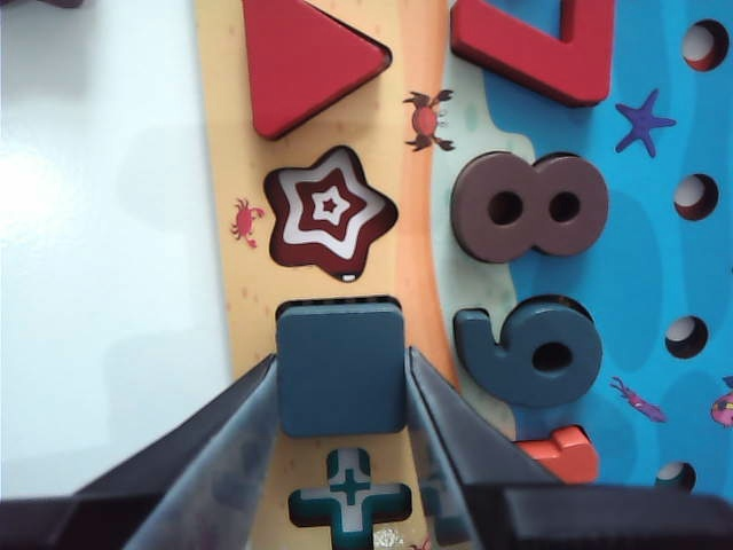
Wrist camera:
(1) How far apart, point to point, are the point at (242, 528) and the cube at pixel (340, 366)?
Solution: 3.9 centimeters
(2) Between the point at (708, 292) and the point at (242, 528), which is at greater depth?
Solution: the point at (708, 292)
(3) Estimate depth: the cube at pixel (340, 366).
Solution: 11.7 centimeters
